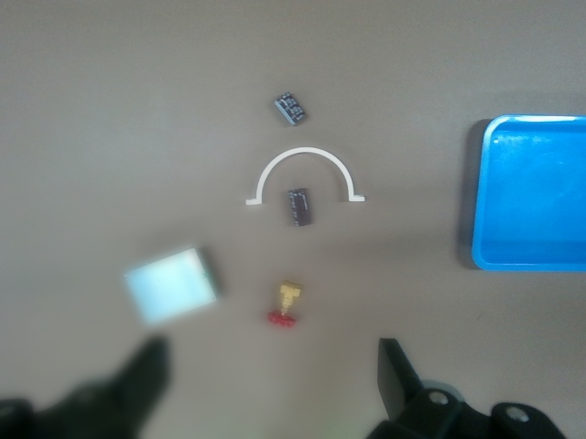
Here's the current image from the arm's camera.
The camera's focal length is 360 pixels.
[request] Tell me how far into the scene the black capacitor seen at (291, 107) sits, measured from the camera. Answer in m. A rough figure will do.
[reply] Estimated at 0.57 m.
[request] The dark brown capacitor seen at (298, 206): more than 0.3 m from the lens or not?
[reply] yes
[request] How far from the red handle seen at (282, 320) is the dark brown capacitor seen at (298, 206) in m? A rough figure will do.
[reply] Around 0.20 m, point to point.
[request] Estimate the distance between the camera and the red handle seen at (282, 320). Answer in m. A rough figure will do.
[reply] Roughly 0.62 m.
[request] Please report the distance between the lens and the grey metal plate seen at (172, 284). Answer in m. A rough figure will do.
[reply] Close to 0.60 m.
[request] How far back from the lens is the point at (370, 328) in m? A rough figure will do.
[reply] Its depth is about 0.66 m.
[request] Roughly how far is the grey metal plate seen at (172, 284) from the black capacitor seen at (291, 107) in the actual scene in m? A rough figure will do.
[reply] Somewhere around 0.35 m.
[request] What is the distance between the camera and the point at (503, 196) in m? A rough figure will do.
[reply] I'd say 0.62 m.
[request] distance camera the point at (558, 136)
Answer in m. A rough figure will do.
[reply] The point at (558, 136) sits about 0.60 m away.
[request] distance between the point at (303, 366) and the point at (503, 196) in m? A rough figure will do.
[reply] About 0.48 m apart.
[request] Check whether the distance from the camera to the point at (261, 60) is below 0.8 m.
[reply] yes
